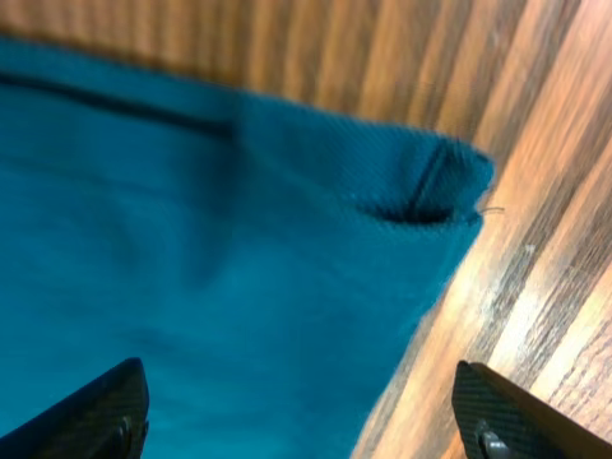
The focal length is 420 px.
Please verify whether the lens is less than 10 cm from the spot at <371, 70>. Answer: yes
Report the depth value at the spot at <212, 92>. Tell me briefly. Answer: It's roughly 8.6 cm from the lens.
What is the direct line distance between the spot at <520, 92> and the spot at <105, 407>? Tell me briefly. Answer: The distance is about 9.7 cm.
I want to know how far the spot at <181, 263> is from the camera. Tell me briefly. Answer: Maybe 10.9 cm.
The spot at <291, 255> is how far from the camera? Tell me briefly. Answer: Its depth is about 10.3 cm.
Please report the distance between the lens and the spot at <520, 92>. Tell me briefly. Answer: About 7.9 cm.
